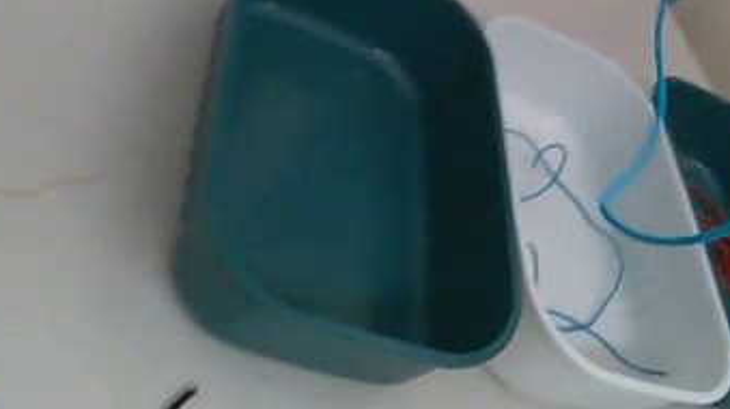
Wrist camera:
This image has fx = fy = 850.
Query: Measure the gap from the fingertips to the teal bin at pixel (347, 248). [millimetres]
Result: 354 millimetres
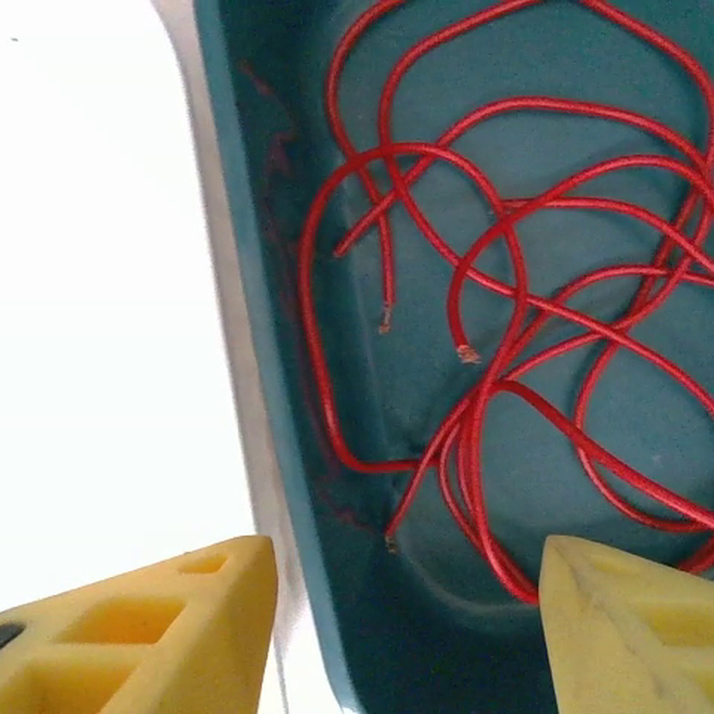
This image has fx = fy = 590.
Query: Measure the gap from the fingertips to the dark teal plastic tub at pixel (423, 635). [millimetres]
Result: 108 millimetres
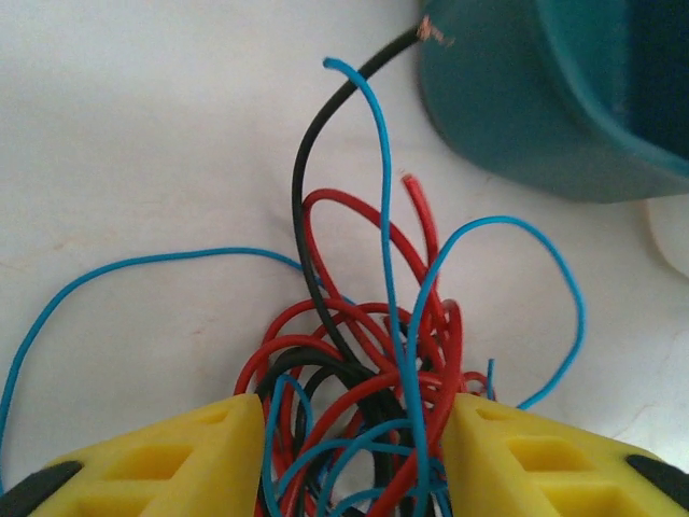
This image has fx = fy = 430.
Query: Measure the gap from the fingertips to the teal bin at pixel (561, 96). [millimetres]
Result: 101 millimetres
